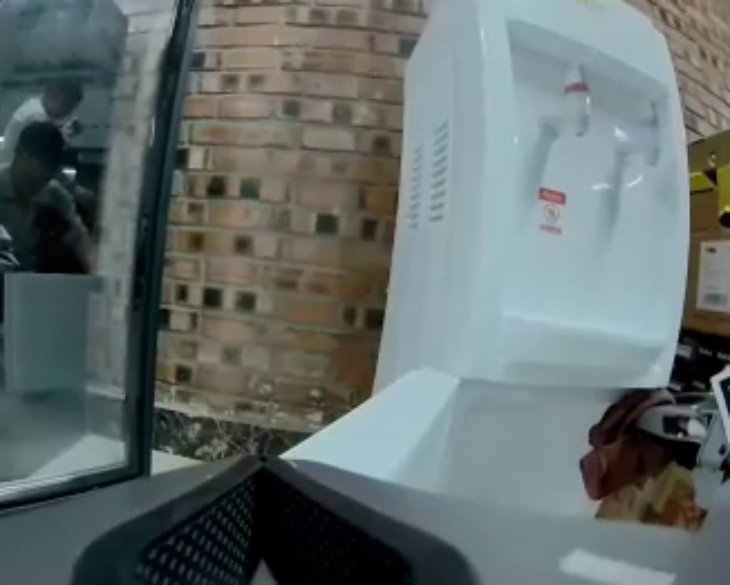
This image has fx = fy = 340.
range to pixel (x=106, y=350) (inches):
17.9
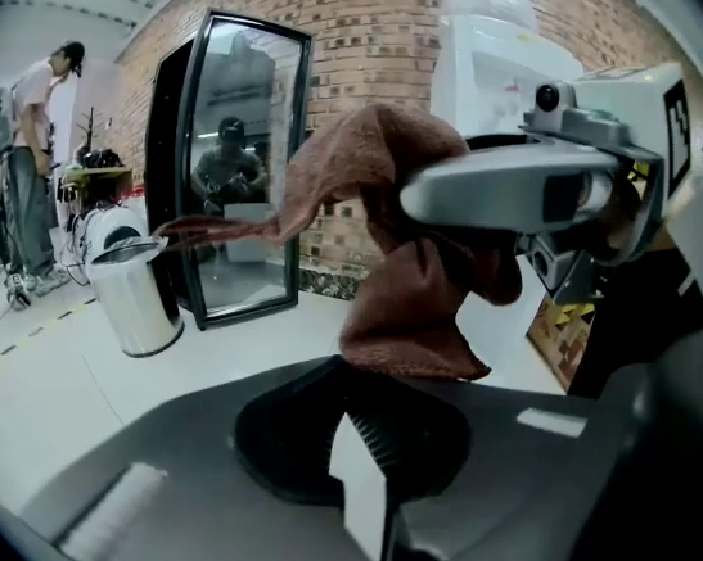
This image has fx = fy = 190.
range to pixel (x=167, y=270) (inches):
18.6
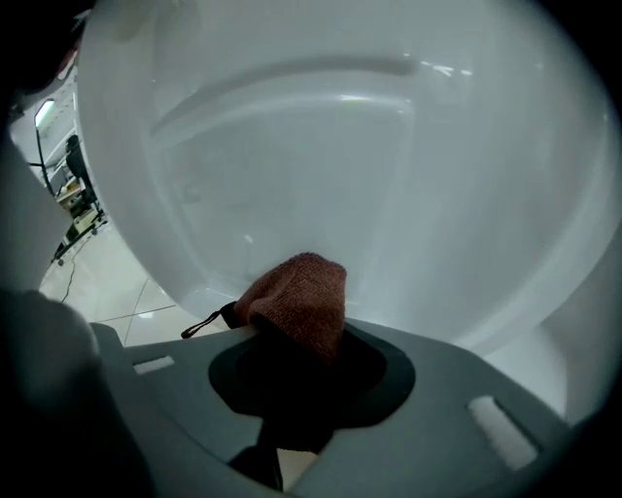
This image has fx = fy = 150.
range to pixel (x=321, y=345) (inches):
2.9
